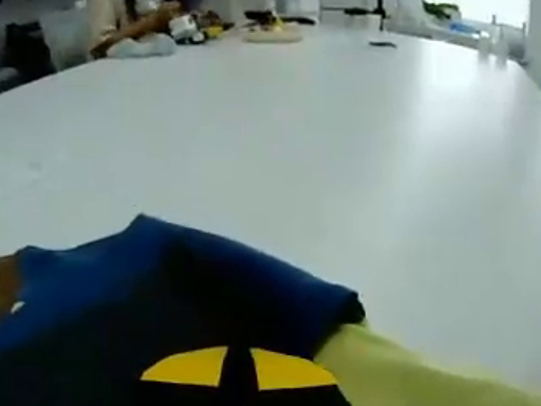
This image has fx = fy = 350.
### From the camera, how far is pixel (97, 192)?
around 26.1 centimetres

### Depth check: which is nearer the camera, pixel (86, 298) or pixel (323, 33)?
pixel (86, 298)

### What distance is pixel (253, 254) from the camera at?
around 17.0 centimetres

### Out of pixel (172, 105) and pixel (322, 79), which one is the farther away?
pixel (322, 79)

